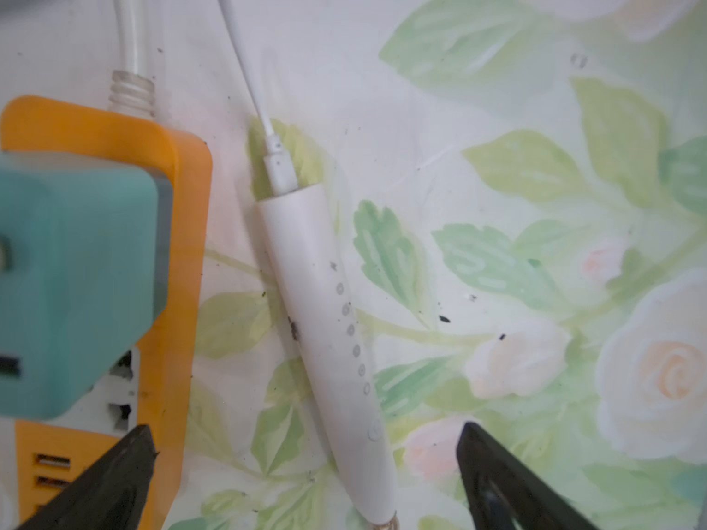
- Before grasping the teal adapter, what lateral and vertical alignment move is needed?
(A) left: 4.8 cm / down: 5.5 cm
(B) left: 4.8 cm / up: 5.5 cm
(C) right: 4.8 cm / up: 5.5 cm
(D) right: 4.8 cm / down: 5.5 cm
- (B)
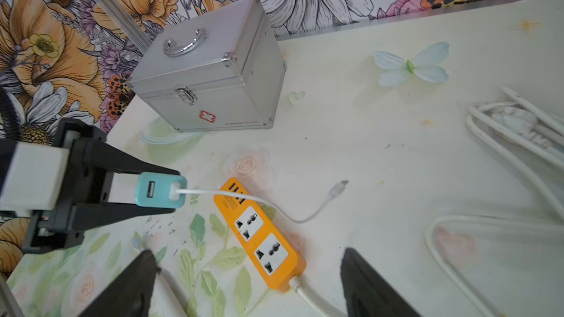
- Before grasping the orange power strip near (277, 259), what lateral and vertical alignment move is needed?
(A) right: 3.6 cm / down: 17.6 cm
(B) left: 3.6 cm / up: 17.6 cm
(C) left: 3.6 cm / down: 17.6 cm
(D) right: 3.6 cm / up: 17.6 cm
- (A)
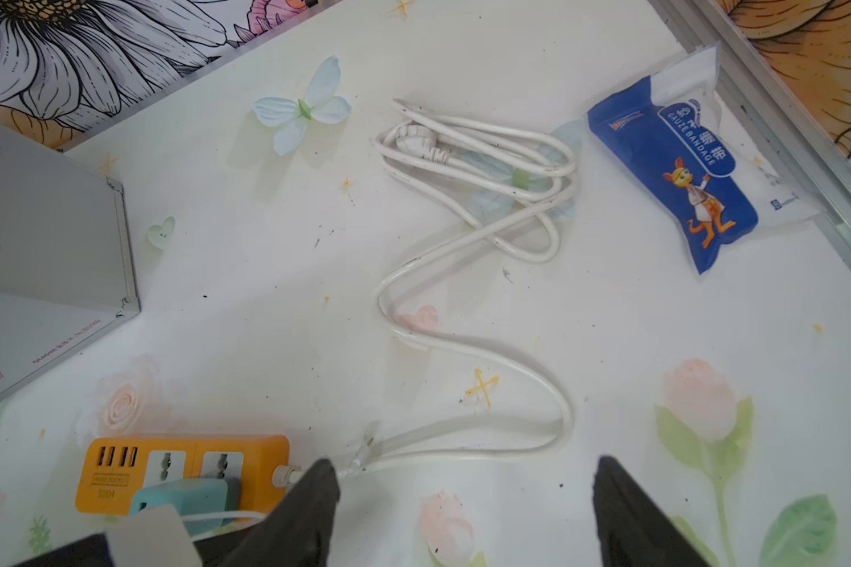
- Before grasping the blue gauze bandage packet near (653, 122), what lateral and vertical alignment move is needed?
(A) left: 13.9 cm / down: 4.4 cm
(B) right: 13.9 cm / up: 4.4 cm
(C) left: 13.9 cm / up: 4.4 cm
(D) right: 13.9 cm / down: 4.4 cm
- (B)
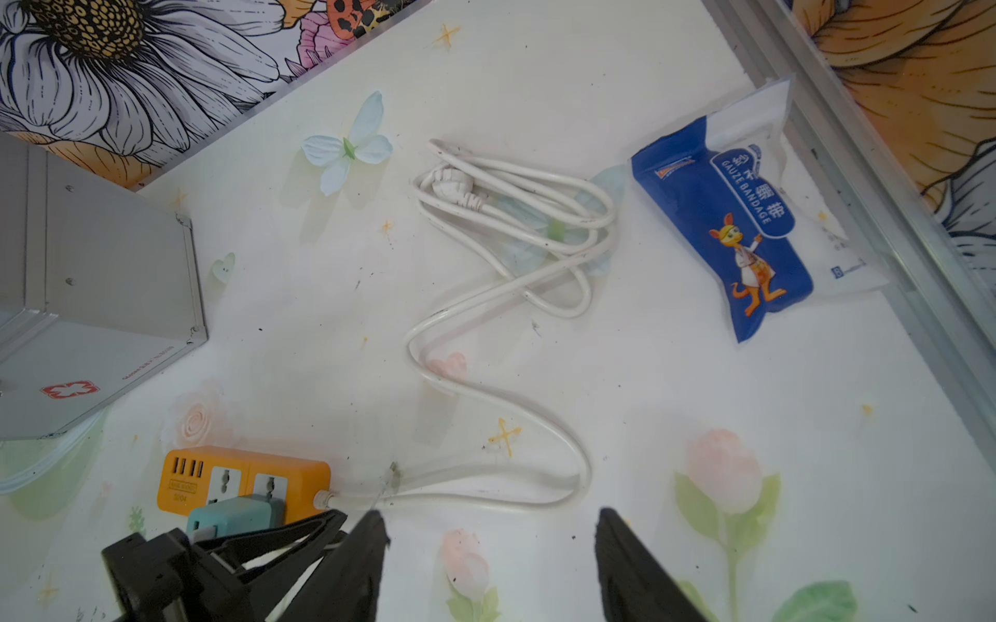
- Before grasping the blue gauze bandage packet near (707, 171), what lateral and vertical alignment move is needed?
(A) left: 14.3 cm / down: 7.0 cm
(B) right: 14.3 cm / up: 7.0 cm
(C) left: 14.3 cm / up: 7.0 cm
(D) right: 14.3 cm / down: 7.0 cm
- (B)
